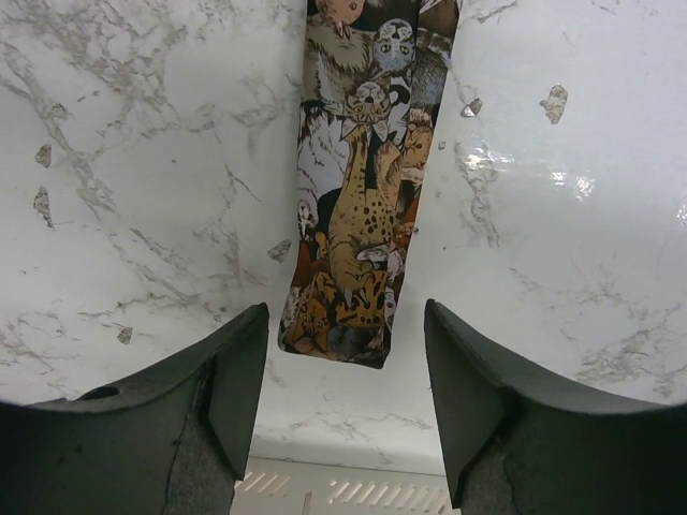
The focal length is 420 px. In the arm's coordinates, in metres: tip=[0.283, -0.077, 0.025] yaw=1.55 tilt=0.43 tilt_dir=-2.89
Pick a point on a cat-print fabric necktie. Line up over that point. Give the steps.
Cat-print fabric necktie: pixel (378, 54)
Spot straight below the gripper: (344, 312)
Gap right in the picture ≈ 0.010 m
Gap up in the picture ≈ 0.083 m
Picture right, in the arm's axes = (cos(yaw), sin(yaw)) = (cos(1.55), sin(1.55)) = (0.021, 1.000)
Picture up, in the arm's axes = (-sin(yaw), cos(yaw)) = (-1.000, 0.021)
Move = gap right · picture right + gap up · picture up = 0.010 · (0.021, 1.000) + 0.083 · (-1.000, 0.021) = (-0.083, 0.012) m
Target = tip + move = (0.283, -0.077) + (-0.083, 0.012) = (0.200, -0.065) m
Length of the move = √((-0.083)² + 0.012²) = 0.084 m
Lined up before moving (within 0.02 m)? 0.084 ≥ 0.02, so no
